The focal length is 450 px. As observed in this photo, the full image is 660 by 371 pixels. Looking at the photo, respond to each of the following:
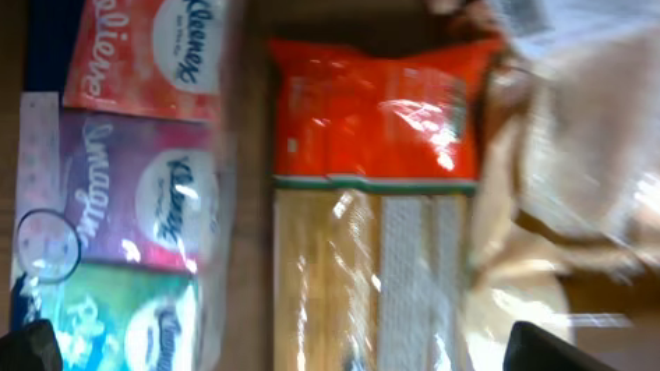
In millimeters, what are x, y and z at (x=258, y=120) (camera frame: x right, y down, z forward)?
(-34, -31, 212)

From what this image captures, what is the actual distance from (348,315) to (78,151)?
120 millimetres

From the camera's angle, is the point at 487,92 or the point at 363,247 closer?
the point at 363,247

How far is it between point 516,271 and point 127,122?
170 millimetres

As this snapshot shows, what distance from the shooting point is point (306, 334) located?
19.0cm

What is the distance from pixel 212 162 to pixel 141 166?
2.4cm

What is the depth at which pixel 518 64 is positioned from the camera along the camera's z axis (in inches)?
8.03

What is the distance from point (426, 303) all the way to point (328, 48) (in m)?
0.109

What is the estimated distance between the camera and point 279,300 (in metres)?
0.196

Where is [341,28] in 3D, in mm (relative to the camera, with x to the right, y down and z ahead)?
(5, -73, 210)

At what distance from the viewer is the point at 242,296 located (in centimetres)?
21.8

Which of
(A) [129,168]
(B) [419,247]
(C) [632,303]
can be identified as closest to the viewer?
(A) [129,168]

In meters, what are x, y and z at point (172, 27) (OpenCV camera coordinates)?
(-0.053, -0.053, 0.146)

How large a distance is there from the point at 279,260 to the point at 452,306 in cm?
7.2

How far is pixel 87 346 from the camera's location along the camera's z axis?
0.511 ft

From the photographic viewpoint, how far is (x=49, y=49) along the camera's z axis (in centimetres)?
14.5

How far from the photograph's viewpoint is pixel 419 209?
0.179 meters

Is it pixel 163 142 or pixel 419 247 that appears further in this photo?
pixel 419 247

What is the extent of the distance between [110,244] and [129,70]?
0.061 metres

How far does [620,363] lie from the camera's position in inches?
8.84

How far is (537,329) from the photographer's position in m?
0.091

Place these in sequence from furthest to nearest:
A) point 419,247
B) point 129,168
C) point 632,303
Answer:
point 632,303 → point 419,247 → point 129,168

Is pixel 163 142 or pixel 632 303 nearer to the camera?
pixel 163 142
